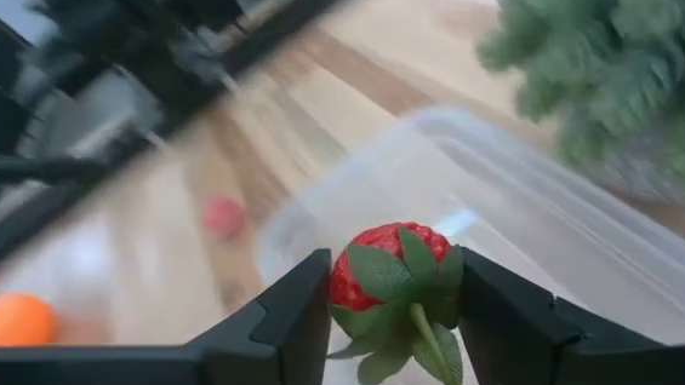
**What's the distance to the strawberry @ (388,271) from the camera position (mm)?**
approximately 86 mm

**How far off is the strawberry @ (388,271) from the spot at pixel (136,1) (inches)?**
approximately 16.9 in

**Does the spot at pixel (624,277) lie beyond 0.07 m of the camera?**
yes

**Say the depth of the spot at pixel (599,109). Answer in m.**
approximately 0.112 m

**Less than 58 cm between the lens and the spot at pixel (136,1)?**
yes

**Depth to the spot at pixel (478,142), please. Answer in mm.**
approximately 177 mm

